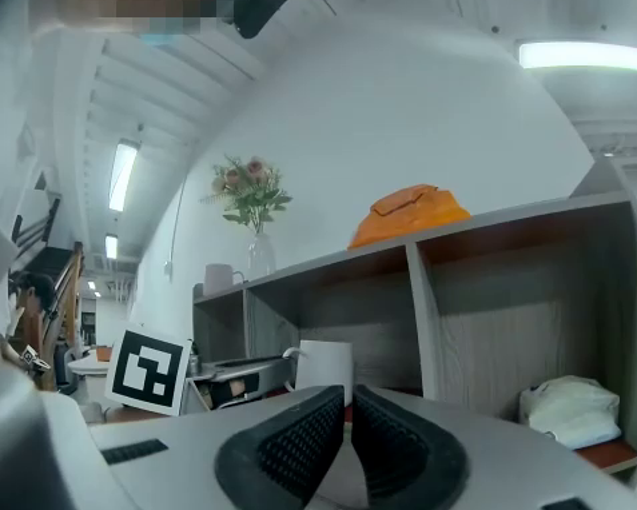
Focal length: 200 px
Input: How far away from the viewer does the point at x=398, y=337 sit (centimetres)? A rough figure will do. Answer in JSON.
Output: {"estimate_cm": 30}
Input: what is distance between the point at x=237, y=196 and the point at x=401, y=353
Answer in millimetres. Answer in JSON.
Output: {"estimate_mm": 458}
